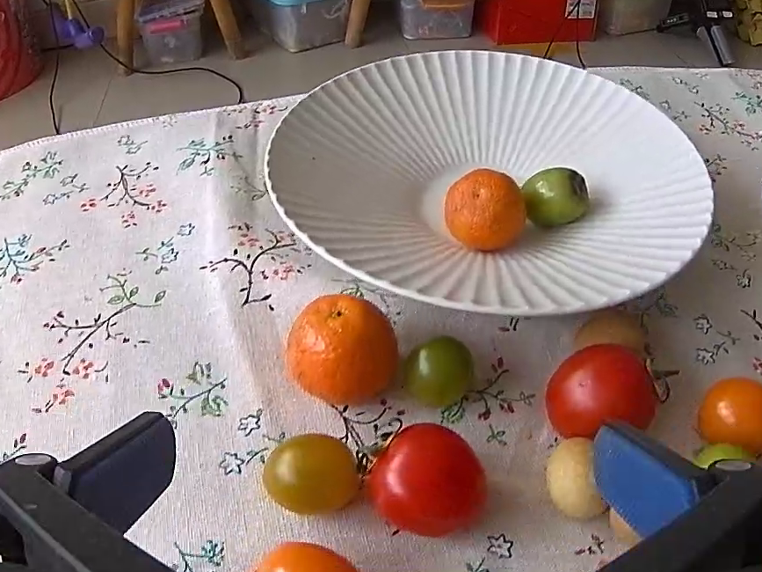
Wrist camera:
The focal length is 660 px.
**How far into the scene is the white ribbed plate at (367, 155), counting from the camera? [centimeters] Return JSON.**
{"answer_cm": 32.7}

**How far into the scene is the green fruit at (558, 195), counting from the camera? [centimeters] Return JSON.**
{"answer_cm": 29.1}

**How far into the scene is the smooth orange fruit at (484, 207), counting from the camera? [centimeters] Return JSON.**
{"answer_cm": 27.9}

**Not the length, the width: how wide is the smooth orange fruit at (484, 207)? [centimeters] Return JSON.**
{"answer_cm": 3.5}

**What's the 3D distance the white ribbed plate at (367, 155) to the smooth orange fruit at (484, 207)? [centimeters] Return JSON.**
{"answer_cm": 7.7}

